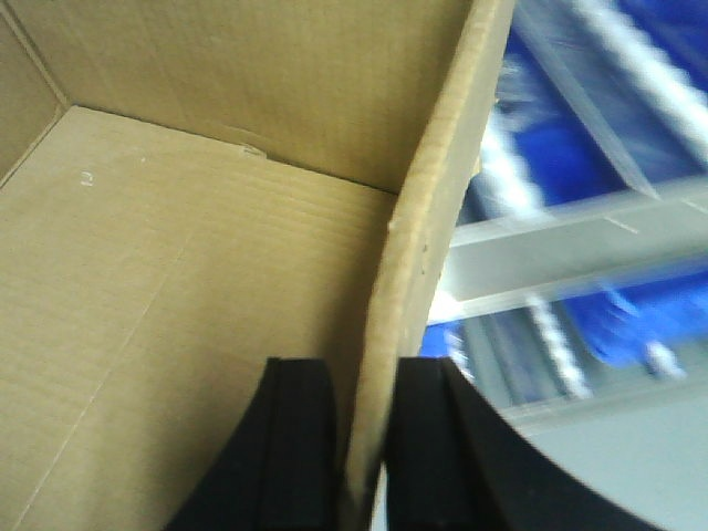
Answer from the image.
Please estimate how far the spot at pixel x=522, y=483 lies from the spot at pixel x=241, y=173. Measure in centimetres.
about 30.3 centimetres
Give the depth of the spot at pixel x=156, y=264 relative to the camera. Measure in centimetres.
about 31.8 centimetres
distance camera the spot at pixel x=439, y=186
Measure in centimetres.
about 11.9 centimetres
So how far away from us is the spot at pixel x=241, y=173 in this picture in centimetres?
about 34.8 centimetres
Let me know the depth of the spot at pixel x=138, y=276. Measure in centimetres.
about 31.5 centimetres
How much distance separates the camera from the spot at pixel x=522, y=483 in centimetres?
about 7.0 centimetres
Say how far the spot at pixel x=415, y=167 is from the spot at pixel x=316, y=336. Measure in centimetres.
about 18.9 centimetres
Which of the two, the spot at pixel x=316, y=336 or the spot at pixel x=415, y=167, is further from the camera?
the spot at pixel x=316, y=336
